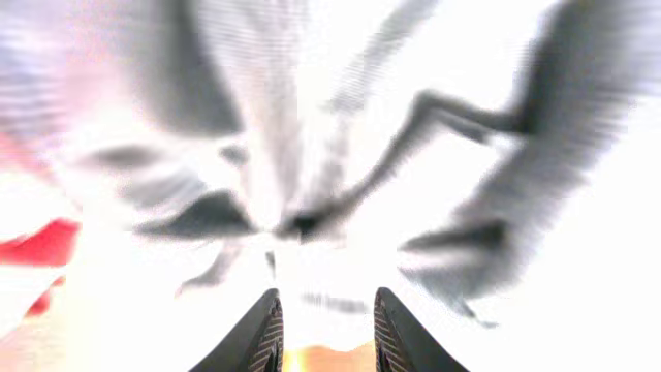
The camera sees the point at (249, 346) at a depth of 0.063 meters.
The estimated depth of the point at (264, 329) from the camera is 0.071 meters.
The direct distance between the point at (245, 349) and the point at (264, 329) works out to 0.010 meters.
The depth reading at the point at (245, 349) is 0.062 meters.
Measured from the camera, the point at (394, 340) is 0.070 meters away.
